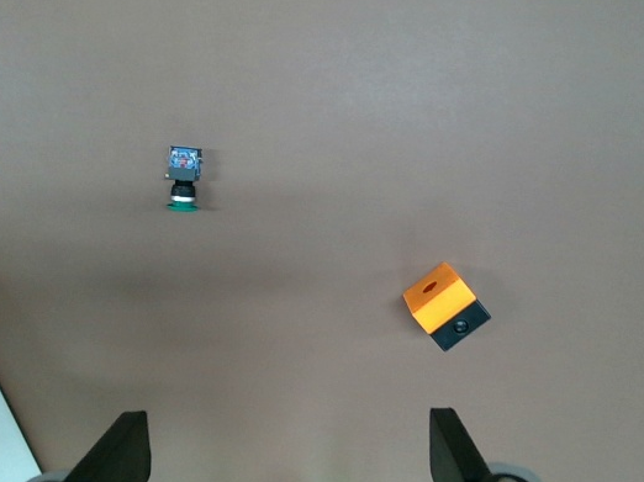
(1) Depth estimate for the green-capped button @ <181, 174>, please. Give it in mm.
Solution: 577 millimeters
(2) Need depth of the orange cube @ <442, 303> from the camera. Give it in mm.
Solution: 564 millimeters
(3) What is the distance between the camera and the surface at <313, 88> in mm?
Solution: 581 millimeters
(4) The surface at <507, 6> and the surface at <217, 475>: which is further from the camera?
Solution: The surface at <217, 475>
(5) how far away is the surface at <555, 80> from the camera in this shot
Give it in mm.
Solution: 577 millimeters
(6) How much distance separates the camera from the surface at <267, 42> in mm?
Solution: 568 millimeters
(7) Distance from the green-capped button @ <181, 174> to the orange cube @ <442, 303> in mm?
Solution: 348 millimeters
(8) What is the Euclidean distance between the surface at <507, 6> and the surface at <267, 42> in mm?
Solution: 286 millimeters
